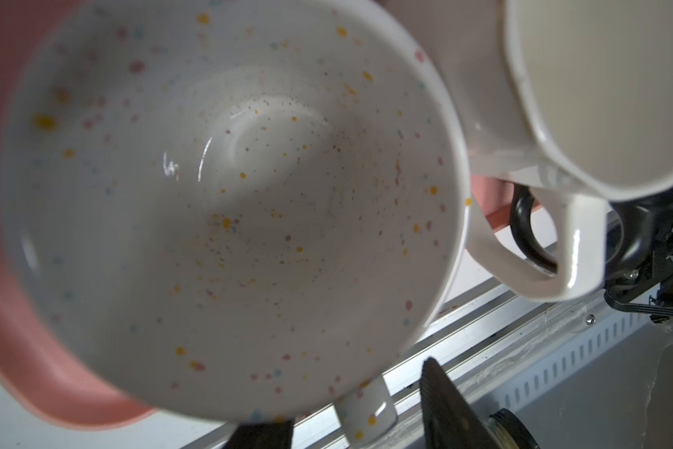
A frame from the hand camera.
How far must you still advance to be level with the speckled white mug near (233, 166)? (Unit: mm)

about 59 mm

Move the jaws to point at the speckled white mug near (233, 166): how far each way? (Unit: mm)

58 mm to the left, 52 mm up

